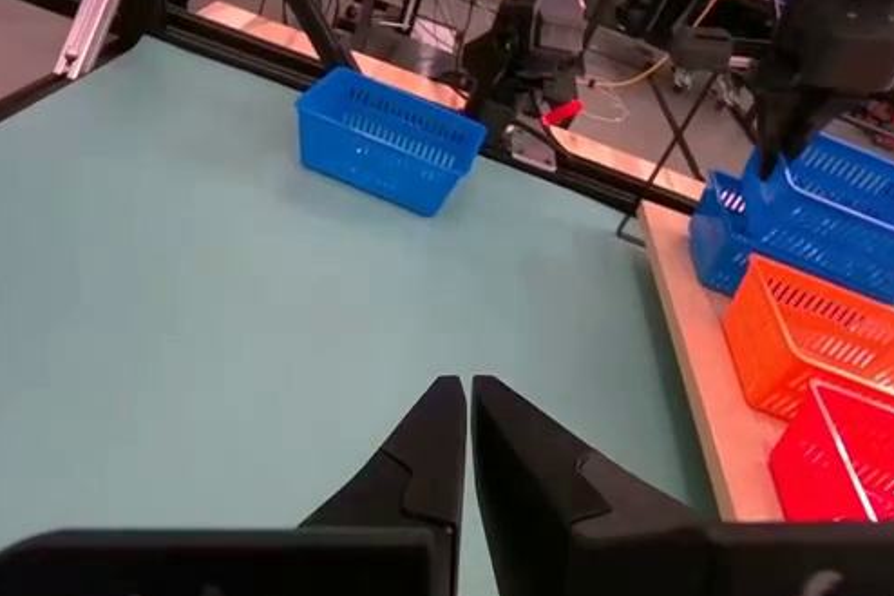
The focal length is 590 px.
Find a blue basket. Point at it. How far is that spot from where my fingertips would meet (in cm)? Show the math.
Where the fingertips would meet: pixel (480, 413), depth ≈ 10.9 cm
Blue basket: pixel (409, 156), depth ≈ 47.4 cm
Forward = object depth - fingertip depth = 47.4 - 10.9 = 36.5 cm
Right of the fingertips ≈ -2.1 cm
Down from the fingertips ≈ -14.3 cm
Total distance = √(forward² + right² + down²) = √(36.5² + (-2.1)² + (-14.3)²) = 39.3 cm
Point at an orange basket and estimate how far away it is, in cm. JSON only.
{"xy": [811, 330], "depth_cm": 44.0}
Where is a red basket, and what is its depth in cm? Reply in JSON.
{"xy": [867, 457], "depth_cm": 34.0}
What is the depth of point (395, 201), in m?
0.510
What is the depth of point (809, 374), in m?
0.347
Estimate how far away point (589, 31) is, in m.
0.585
